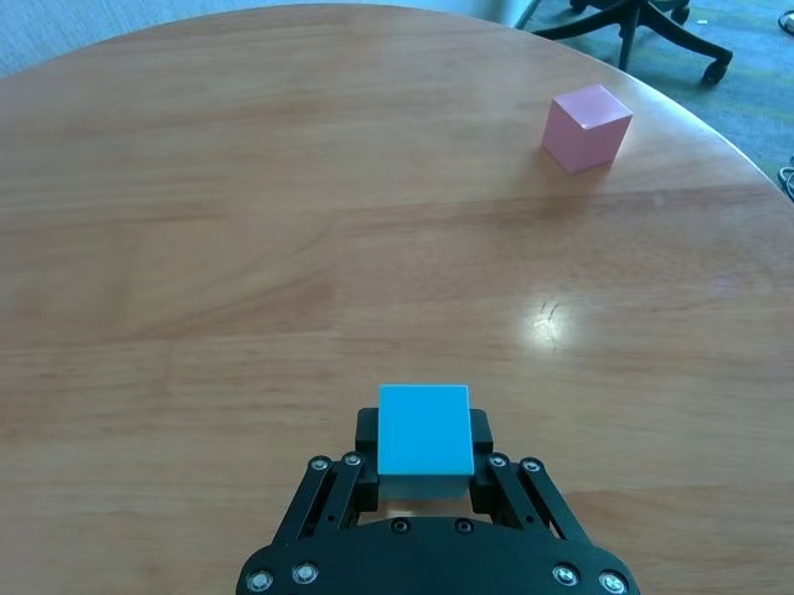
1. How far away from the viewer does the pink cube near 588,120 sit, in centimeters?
24.9 centimeters
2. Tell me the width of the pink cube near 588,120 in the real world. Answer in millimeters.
47 millimeters
